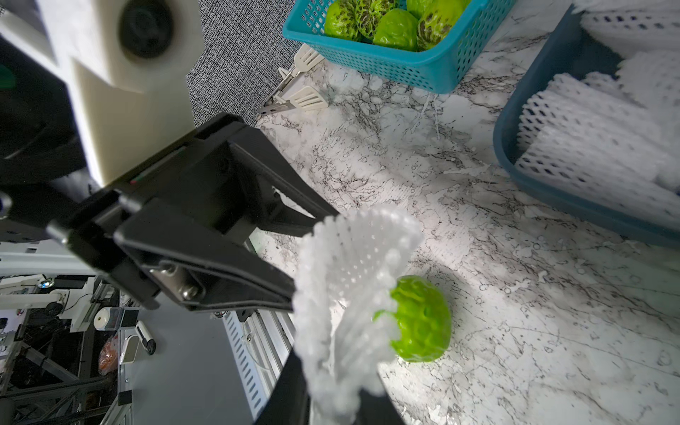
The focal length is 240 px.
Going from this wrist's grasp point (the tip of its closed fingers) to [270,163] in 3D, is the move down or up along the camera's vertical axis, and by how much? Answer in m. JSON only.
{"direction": "up", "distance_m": 0.072}

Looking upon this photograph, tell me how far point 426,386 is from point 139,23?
0.326 m

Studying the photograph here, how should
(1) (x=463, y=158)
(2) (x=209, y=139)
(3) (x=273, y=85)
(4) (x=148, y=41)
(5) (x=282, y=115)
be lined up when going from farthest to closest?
(3) (x=273, y=85), (5) (x=282, y=115), (1) (x=463, y=158), (2) (x=209, y=139), (4) (x=148, y=41)

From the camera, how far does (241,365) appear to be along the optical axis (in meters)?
0.410

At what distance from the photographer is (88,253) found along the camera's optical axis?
9.7 cm

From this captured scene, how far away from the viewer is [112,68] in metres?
0.061

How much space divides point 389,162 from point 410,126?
59mm

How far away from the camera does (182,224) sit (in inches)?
4.02

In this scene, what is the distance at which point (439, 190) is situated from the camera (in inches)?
11.84

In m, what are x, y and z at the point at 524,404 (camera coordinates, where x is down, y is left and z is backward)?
(0.159, -0.167, -0.204)

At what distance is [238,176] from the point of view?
0.140 meters

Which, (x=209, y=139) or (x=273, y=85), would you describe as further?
(x=273, y=85)

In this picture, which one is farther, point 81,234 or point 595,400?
point 595,400

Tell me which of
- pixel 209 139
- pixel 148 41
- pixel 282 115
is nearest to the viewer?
pixel 148 41

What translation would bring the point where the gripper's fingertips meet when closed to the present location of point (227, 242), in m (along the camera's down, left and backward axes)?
(-0.036, 0.047, -0.010)

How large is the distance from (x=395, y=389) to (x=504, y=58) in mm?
381

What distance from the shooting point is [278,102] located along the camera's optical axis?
0.553 metres

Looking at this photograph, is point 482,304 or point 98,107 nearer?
point 98,107

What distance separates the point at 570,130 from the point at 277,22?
67.2 centimetres

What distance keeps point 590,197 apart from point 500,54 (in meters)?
0.217

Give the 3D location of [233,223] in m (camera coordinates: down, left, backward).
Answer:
(0.010, 0.060, -0.146)

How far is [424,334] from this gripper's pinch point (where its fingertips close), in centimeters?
15.1

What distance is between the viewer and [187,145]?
0.124 meters

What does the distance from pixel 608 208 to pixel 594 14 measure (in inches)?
6.17

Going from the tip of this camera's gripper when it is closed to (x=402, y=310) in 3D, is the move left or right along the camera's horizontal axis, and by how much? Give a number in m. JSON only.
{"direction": "right", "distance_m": 0.065}

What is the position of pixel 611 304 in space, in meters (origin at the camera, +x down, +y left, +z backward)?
(0.074, -0.227, -0.193)

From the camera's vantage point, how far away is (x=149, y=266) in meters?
0.100
